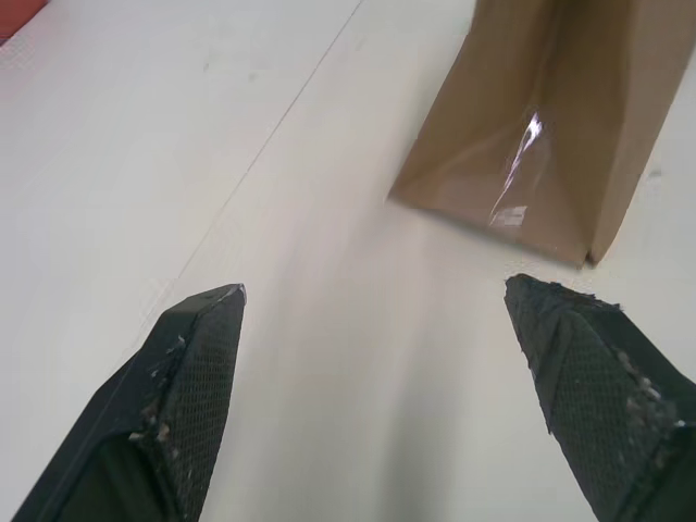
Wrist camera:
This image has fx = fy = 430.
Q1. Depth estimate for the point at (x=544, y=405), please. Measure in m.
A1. 0.087 metres

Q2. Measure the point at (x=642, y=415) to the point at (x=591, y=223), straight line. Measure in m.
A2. 0.184 metres

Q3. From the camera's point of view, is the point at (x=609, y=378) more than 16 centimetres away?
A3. No

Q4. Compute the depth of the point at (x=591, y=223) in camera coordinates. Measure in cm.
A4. 21.9 centimetres

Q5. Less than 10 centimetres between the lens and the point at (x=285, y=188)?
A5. No

